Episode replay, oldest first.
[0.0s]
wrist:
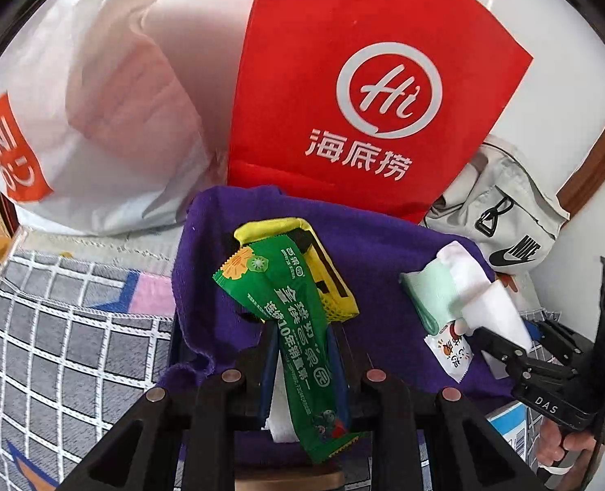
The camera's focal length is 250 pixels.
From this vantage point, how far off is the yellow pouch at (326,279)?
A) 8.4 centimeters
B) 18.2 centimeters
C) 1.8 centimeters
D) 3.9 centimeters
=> B)
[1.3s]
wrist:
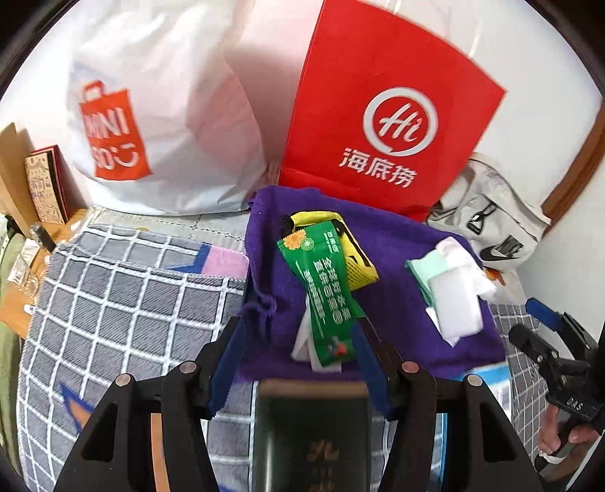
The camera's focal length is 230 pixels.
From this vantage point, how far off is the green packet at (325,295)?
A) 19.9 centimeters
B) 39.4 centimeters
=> A)
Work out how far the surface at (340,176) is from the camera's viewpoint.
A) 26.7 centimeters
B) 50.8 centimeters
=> A)
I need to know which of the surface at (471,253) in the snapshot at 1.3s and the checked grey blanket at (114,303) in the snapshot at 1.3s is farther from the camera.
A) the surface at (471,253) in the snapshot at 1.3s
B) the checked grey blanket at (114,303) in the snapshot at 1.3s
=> A)
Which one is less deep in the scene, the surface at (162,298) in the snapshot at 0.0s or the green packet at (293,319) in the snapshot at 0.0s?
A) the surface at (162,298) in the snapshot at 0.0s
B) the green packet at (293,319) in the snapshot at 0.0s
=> B)
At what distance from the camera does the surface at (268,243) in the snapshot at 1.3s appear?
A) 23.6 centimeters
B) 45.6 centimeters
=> A)
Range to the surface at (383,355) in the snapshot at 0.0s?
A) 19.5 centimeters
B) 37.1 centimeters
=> A)
